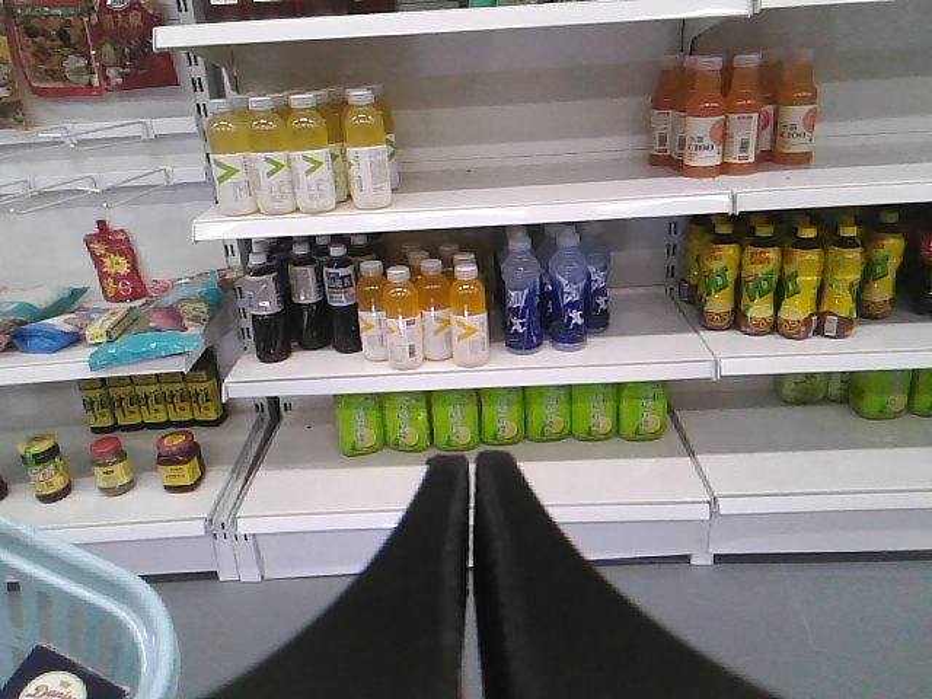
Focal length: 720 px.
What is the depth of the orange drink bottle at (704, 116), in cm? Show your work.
Actual span ≈ 20.0 cm
Endpoints: (702, 177), (708, 56)
Span in pixels = √((708 − 702)² + (177 − 56)²) = 121 px
Distance = focal length × actual span / span in pixels = 720 × 20.0 / 121 = 119.0 cm
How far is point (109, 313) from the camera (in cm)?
145.2
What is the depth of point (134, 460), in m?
1.561
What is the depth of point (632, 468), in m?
1.440
